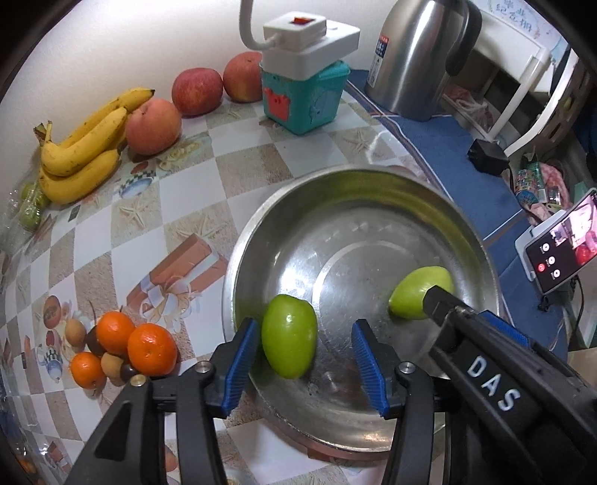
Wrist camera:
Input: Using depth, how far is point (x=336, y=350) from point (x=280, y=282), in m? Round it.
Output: About 0.07 m.
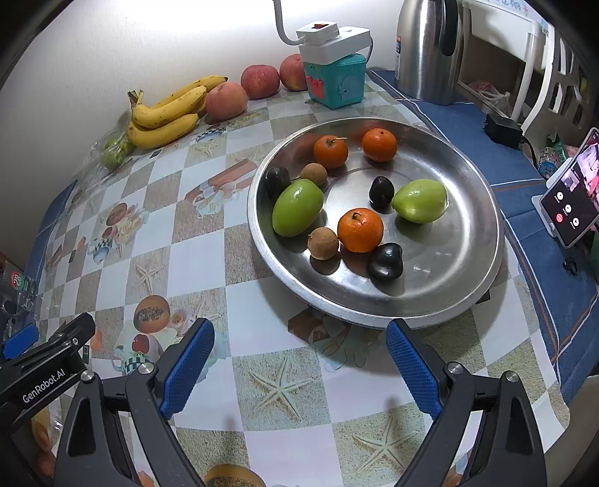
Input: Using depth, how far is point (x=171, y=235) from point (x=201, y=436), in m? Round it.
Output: About 0.21 m.
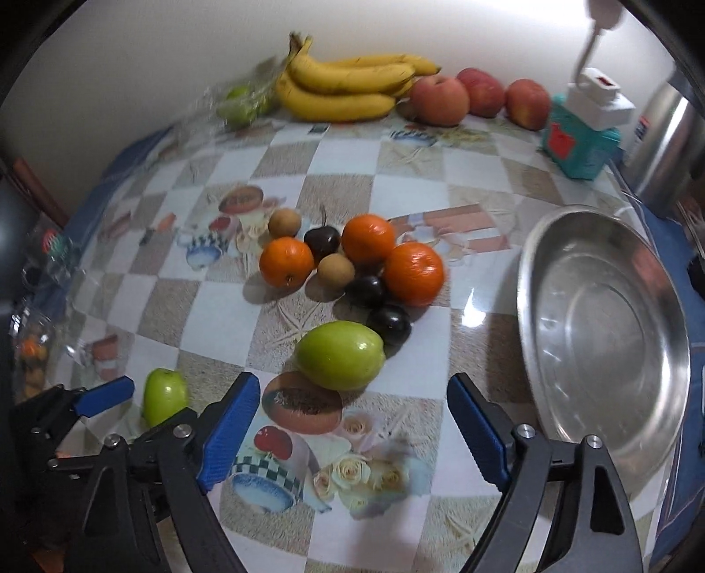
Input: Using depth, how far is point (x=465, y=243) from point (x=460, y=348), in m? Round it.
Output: About 0.08 m.
